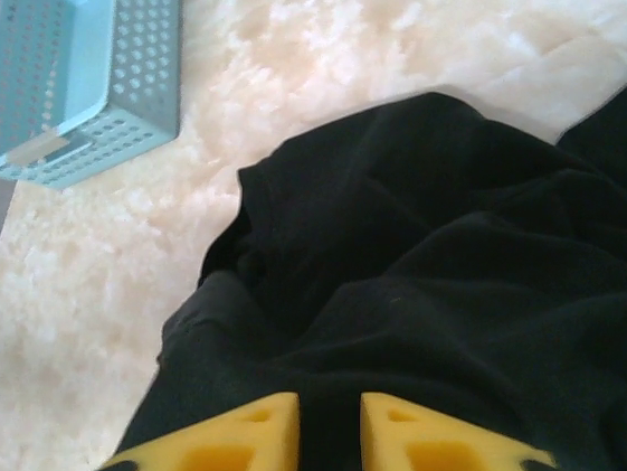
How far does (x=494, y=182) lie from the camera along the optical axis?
242 mm

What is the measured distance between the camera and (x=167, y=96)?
42.2 centimetres

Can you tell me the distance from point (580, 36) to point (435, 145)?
111 millimetres

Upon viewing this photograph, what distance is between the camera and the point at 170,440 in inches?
2.74

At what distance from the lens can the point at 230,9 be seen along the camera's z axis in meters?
0.43

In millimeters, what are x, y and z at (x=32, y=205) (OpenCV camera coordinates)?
(-338, -36, 538)

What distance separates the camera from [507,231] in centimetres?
20.7

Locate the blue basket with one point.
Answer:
[136, 77]

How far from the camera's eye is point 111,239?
0.44 meters

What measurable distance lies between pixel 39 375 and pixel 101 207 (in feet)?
0.60

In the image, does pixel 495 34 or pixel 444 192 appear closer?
pixel 444 192

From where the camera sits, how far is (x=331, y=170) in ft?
0.91

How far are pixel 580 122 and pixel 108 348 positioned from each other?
413 mm

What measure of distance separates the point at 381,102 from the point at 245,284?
0.16 metres

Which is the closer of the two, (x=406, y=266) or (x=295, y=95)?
(x=406, y=266)

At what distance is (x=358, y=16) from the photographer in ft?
1.15

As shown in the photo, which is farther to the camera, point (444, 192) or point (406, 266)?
point (444, 192)

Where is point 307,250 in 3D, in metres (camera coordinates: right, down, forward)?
(-0.003, 0.009, 0.267)
